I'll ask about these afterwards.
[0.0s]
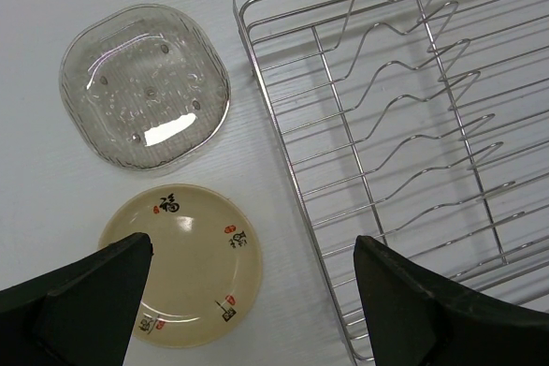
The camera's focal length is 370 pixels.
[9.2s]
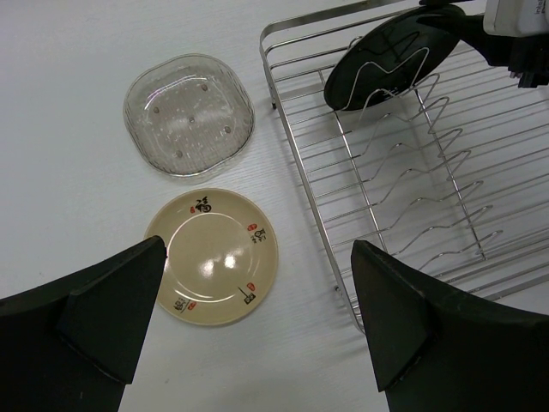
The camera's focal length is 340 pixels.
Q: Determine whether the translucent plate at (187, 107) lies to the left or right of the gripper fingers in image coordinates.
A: left
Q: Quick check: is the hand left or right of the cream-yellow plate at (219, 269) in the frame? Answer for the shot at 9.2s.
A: right
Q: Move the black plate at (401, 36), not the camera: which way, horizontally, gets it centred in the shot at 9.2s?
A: left
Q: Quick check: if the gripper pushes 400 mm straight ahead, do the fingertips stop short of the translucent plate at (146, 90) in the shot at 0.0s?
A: no
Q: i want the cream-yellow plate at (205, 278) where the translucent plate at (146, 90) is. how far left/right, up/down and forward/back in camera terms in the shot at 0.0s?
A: left 56 mm / up 179 mm / back 2 mm
